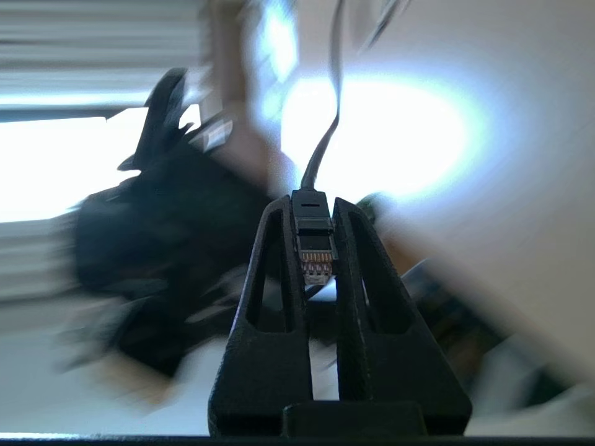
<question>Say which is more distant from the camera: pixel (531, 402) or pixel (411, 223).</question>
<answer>pixel (411, 223)</answer>
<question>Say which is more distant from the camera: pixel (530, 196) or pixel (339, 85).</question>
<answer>pixel (339, 85)</answer>
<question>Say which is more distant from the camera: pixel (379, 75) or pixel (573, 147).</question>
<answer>pixel (379, 75)</answer>
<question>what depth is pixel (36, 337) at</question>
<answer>2751 mm</answer>
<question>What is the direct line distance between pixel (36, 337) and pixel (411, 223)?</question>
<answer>3060 mm</answer>
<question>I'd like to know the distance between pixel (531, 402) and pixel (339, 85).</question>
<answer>615 mm</answer>
